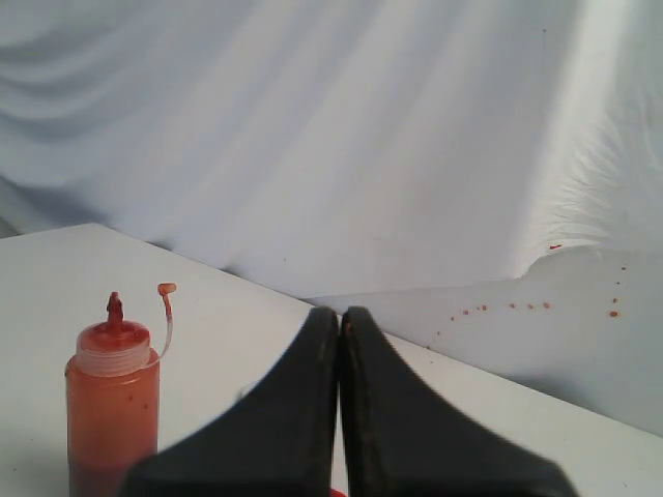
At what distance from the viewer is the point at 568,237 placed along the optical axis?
653 millimetres

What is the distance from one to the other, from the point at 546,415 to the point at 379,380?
685 millimetres

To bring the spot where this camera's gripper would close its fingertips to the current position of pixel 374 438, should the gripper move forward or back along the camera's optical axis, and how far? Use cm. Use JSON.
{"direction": "back", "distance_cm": 5.7}

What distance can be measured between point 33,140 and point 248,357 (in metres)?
0.864

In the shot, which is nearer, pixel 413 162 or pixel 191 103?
pixel 413 162

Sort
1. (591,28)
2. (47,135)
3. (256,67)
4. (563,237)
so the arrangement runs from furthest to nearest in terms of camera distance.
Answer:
(47,135), (256,67), (563,237), (591,28)

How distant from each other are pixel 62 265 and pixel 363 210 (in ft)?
1.840

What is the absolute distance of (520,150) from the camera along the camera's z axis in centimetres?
65.1

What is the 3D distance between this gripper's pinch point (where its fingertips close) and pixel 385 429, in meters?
0.055

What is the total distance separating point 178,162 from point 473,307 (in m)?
0.616

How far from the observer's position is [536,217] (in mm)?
636

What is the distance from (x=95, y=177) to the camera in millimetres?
1139

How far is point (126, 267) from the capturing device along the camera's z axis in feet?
3.156

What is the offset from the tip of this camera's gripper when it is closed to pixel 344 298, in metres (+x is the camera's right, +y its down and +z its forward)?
(0.022, 0.087, 0.750)

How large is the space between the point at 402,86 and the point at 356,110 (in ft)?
0.266

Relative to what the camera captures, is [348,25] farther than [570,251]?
Yes

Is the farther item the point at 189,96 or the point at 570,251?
the point at 189,96

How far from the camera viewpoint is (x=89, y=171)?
3.753 ft

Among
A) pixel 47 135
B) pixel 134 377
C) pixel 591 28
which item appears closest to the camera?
pixel 134 377

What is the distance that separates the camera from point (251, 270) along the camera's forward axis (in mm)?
965

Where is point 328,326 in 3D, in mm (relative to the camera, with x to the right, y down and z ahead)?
(0, 20, 104)

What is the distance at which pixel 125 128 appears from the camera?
1057 mm

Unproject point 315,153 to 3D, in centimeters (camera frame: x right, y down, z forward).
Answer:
(-2.5, -12.2, 83.5)

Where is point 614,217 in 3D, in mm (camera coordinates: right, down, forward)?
(350, -13, 636)

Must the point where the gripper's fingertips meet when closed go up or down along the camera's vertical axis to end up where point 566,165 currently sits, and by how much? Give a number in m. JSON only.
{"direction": "up", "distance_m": 0.110}

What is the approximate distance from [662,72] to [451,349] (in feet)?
1.499

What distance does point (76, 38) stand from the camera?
1072 mm
